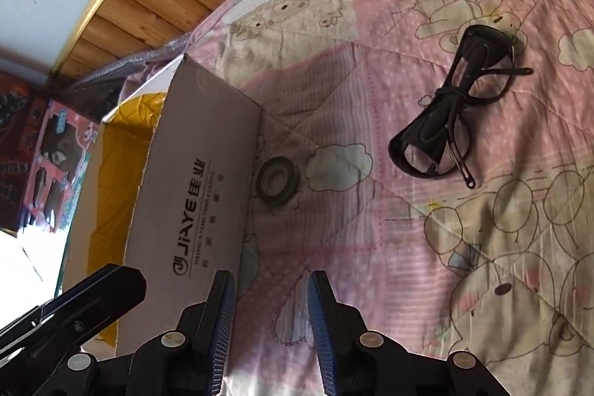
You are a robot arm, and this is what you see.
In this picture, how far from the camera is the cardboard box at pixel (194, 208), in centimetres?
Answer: 27.8 centimetres
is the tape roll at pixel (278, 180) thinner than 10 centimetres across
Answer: yes
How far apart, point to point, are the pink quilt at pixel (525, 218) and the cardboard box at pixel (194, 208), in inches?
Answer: 10.5 inches
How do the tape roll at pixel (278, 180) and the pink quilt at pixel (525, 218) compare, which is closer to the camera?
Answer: the pink quilt
